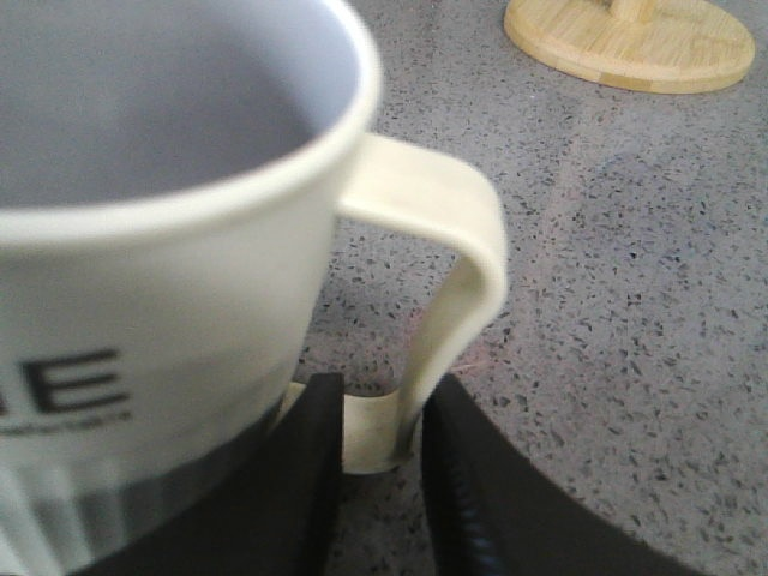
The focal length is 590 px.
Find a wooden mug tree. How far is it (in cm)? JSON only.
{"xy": [670, 47], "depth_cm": 29.8}
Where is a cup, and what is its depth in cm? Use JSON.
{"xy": [187, 149], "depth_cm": 12.5}
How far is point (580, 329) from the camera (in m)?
0.175
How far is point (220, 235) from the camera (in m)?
0.068
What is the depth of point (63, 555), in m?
0.097
